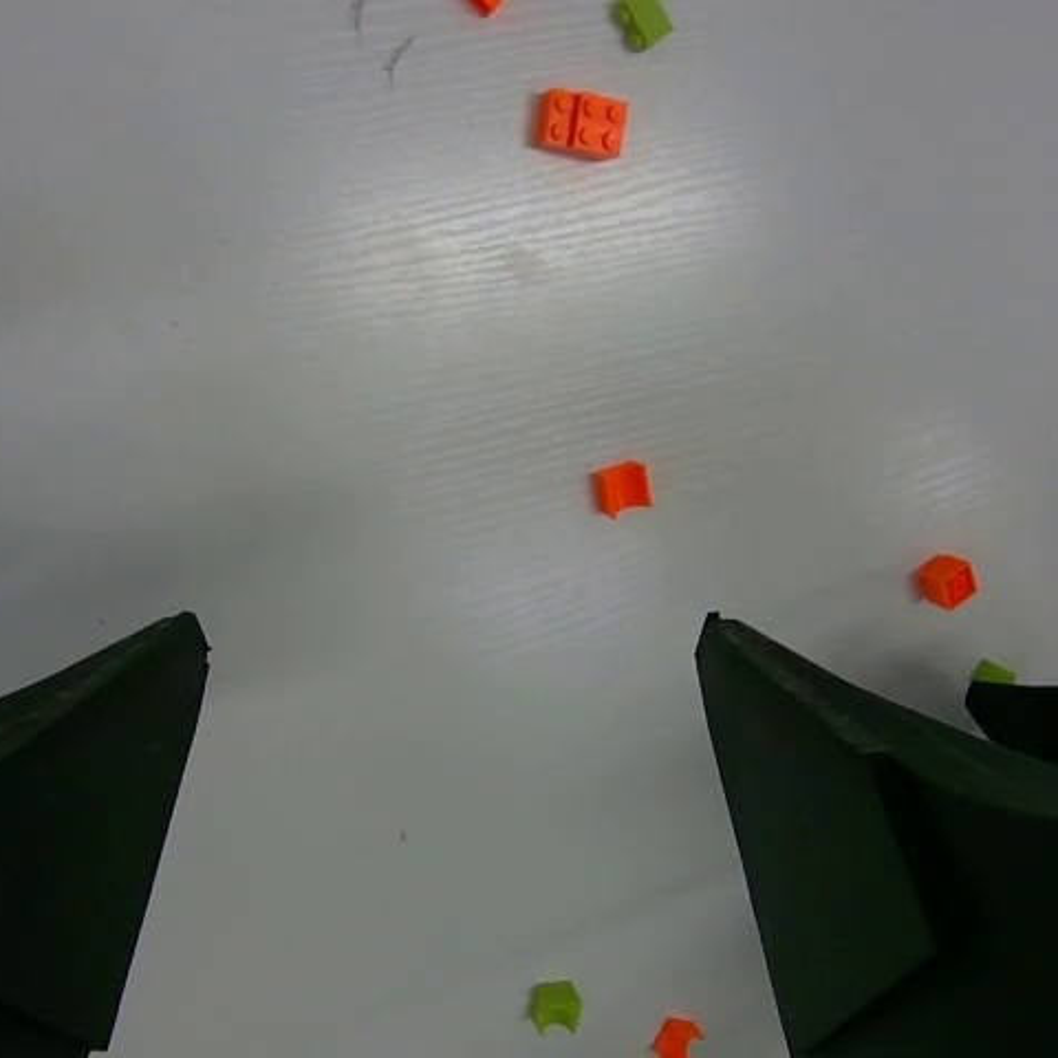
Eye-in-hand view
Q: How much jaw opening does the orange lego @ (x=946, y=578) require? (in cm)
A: approx. 2.2 centimeters
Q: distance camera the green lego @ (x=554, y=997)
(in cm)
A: approx. 35.4 centimeters
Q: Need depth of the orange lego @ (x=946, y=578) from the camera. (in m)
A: approx. 0.354 meters
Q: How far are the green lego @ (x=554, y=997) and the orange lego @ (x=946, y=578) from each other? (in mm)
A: approx. 237 millimeters
